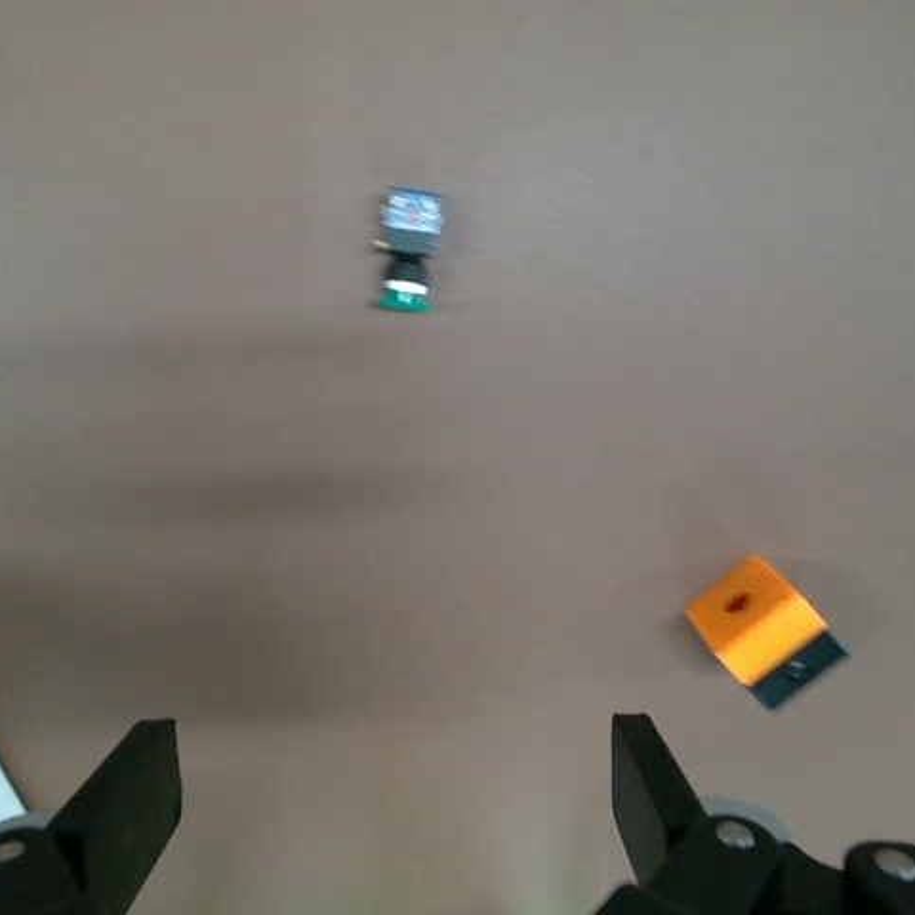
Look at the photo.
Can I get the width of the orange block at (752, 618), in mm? Looks like 72 mm.
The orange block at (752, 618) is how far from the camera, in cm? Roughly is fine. About 53 cm from the camera.
